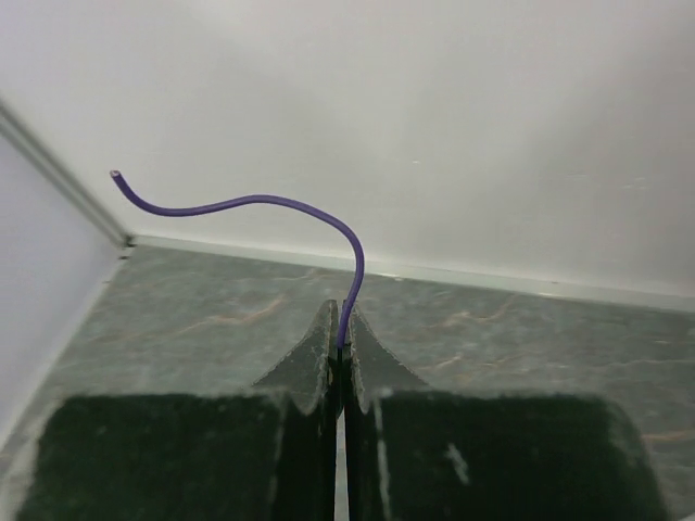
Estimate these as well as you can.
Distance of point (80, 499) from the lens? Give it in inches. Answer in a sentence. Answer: Point (80, 499) sits 1.2 in from the camera.
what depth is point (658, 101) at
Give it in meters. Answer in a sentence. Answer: Point (658, 101) appears at a camera distance of 0.364 m.
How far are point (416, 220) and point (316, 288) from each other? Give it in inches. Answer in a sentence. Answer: The real-world distance between point (416, 220) and point (316, 288) is approximately 7.5 in.
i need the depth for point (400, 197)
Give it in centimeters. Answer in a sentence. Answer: Point (400, 197) appears at a camera distance of 55.1 cm.
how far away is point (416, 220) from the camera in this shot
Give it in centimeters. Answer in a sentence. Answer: The estimated depth of point (416, 220) from the camera is 57.8 cm.
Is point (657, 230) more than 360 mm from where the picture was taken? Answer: yes
